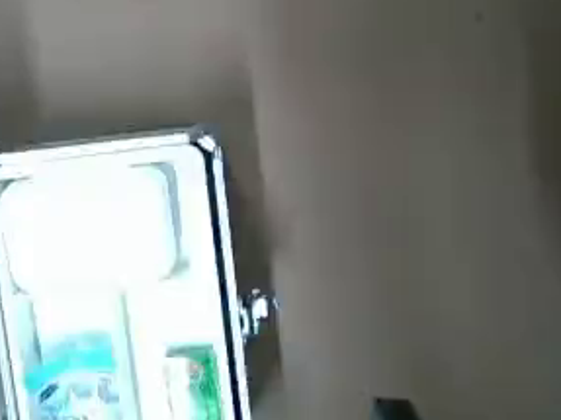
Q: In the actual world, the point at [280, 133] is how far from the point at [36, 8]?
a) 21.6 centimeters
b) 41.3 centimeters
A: a) 21.6 centimeters
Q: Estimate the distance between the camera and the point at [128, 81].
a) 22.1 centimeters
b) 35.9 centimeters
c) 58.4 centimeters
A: c) 58.4 centimeters
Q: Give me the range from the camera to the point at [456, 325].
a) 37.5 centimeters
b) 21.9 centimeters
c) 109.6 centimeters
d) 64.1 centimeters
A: d) 64.1 centimeters
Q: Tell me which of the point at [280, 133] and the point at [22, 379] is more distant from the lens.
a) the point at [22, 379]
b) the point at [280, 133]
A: b) the point at [280, 133]
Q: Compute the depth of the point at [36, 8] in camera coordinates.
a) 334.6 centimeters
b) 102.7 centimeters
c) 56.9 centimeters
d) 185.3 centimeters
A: c) 56.9 centimeters
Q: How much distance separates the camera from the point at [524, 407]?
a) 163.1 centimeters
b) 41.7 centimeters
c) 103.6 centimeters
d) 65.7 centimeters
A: d) 65.7 centimeters
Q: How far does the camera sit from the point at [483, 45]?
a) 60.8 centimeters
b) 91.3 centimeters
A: a) 60.8 centimeters
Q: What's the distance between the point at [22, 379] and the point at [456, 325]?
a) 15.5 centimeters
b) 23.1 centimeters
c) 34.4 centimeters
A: c) 34.4 centimeters
